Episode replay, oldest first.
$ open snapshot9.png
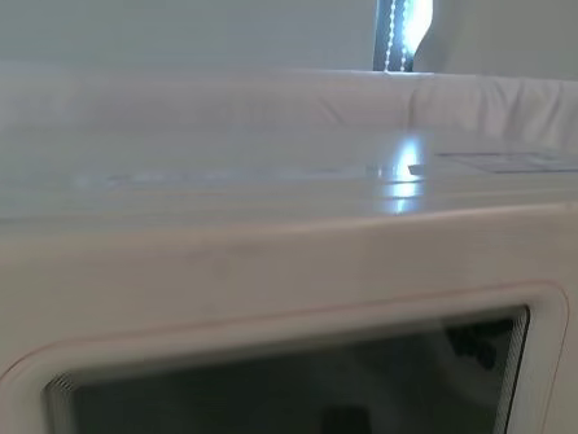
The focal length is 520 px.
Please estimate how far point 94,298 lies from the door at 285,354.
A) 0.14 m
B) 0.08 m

B

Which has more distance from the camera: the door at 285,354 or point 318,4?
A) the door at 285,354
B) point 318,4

B

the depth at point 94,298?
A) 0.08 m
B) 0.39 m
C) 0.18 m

C

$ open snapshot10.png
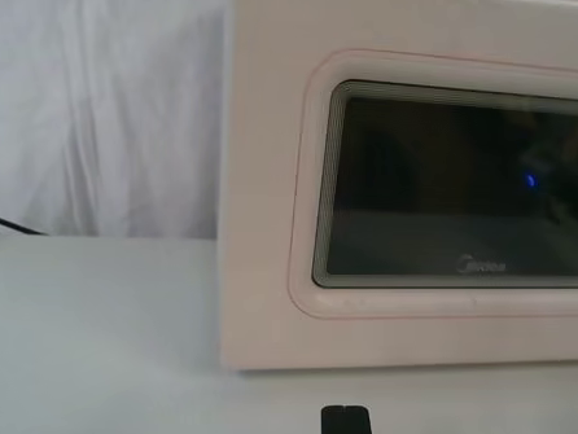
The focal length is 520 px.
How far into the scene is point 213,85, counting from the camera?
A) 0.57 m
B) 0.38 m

A

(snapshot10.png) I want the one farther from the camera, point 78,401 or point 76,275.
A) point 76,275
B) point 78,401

A

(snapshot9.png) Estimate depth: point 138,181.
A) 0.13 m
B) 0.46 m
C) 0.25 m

C

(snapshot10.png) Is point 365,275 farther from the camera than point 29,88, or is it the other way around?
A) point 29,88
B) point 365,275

A

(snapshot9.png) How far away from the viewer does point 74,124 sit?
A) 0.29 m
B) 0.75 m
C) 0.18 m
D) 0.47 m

D

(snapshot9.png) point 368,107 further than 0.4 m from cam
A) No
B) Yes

B

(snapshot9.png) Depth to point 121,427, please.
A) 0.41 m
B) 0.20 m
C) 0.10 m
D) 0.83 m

B

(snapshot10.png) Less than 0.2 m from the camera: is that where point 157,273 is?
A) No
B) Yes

A

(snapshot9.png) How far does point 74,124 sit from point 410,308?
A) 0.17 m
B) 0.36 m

B

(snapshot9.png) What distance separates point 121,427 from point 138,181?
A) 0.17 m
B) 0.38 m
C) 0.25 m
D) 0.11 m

D

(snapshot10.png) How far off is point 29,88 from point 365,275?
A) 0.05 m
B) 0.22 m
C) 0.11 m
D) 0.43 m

D

